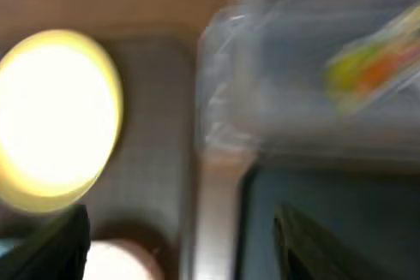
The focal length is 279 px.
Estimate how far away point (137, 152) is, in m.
0.30
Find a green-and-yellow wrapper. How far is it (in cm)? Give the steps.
Position in the image: (388, 53)
Opposite edges: (382, 28), (411, 74)
Apparent span = √((411 - 382)² + (74 - 28)²) = 54 px
Actual span ≈ 4.5 cm
Depth = focal length · actual span / apparent span = 279 · 4.5 / 54 = 23.2 cm
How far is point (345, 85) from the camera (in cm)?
23.7
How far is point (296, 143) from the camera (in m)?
0.25
